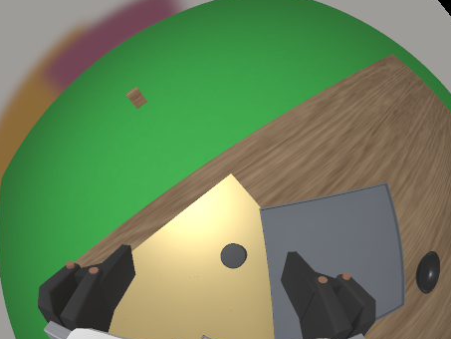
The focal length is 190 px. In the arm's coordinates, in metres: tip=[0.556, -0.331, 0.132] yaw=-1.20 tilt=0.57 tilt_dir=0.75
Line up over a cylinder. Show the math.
Cylinder: at (233, 255)
Spot straight below the gripper: (233, 258)
Error right in the picture ~ -0.001 m
Error up in the picture ~ 0.004 m
Picture right, in the arm's axes = (cos(yaw), sin(yaw)) = (cos(-1.20), sin(-1.20)) = (0.362, -0.932)
Picture up, in the arm's axes = (-sin(yaw), cos(yaw)) = (0.932, 0.362)
Move = error right * picture right + error up * picture up = -0.001 * (0.362, -0.932) + 0.004 * (0.932, 0.362) = (0.003, 0.002) m
New position = tip + move = (0.556, -0.331) + (0.003, 0.002) = (0.559, -0.329) m
Distance to move = sqrt(0.003**2 + 0.002**2) = 0.004 m
Lined up to begin with (within 0.02 m)? 0.004 < 0.02, so yes
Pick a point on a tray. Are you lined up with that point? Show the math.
Tray: at (336, 248)
Spot straight below the gripper: (233, 258)
Error right in the picture ~ 0.158 m
Error up in the picture ~ 0.006 m
Picture right, in the arm's axes = (cos(yaw), sin(yaw)) = (cos(-1.20), sin(-1.20)) = (0.362, -0.932)
Picture up, in the arm's axes = (-sin(yaw), cos(yaw)) = (0.932, 0.362)
Move = error right * picture right + error up * picture up = 0.158 * (0.362, -0.932) + 0.006 * (0.932, 0.362) = (0.063, -0.145) m
New position = tip + move = (0.556, -0.331) + (0.063, -0.145) = (0.619, -0.476) m
Distance to move = sqrt(0.063**2 + (-0.145)**2) = 0.158 m
Lined up (within 0.02 m)? 0.158 >= 0.02, so no
